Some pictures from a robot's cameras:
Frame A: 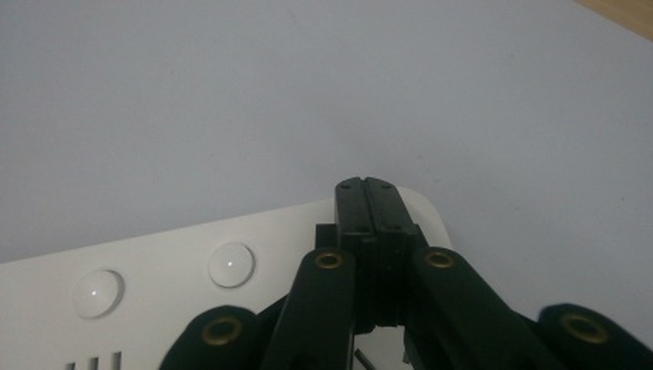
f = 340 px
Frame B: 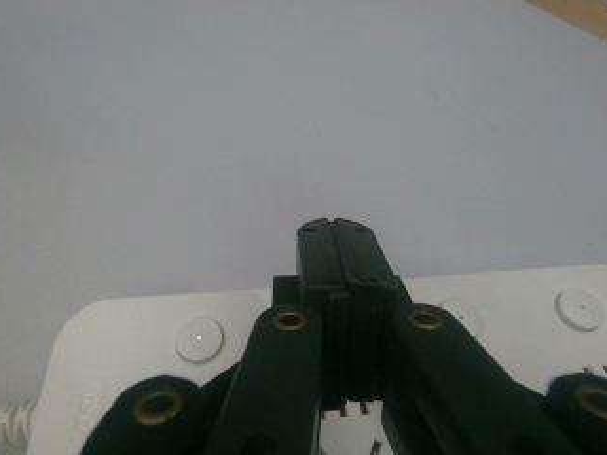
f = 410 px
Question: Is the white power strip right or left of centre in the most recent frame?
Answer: right

